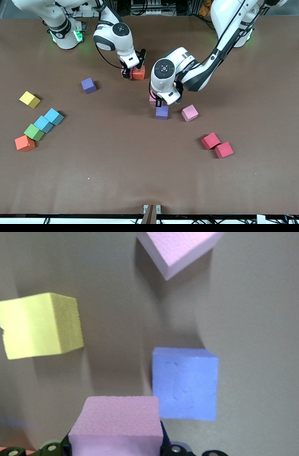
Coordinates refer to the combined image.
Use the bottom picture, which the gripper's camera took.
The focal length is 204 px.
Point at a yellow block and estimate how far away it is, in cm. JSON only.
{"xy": [39, 326], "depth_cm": 19.6}
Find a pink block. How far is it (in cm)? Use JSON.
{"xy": [116, 439], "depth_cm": 11.9}
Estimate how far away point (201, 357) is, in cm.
18.2
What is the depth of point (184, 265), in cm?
20.6
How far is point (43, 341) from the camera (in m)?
0.198
